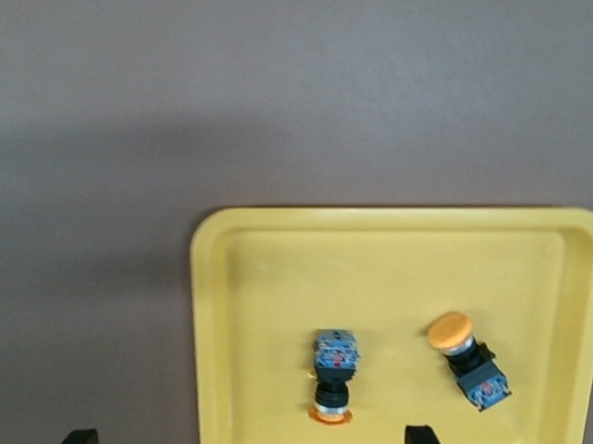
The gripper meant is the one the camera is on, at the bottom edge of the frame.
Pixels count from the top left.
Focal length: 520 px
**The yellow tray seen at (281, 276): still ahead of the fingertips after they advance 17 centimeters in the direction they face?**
Yes

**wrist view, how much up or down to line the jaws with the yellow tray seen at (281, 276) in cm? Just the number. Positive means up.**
0.5

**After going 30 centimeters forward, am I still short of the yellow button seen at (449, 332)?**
No

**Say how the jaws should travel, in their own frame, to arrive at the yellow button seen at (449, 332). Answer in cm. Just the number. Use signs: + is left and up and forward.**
(-14.5, -3.9, 25.4)

